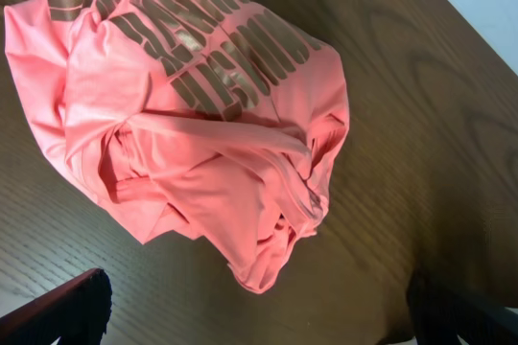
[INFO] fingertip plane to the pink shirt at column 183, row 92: 19.6 cm
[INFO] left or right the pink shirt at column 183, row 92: left
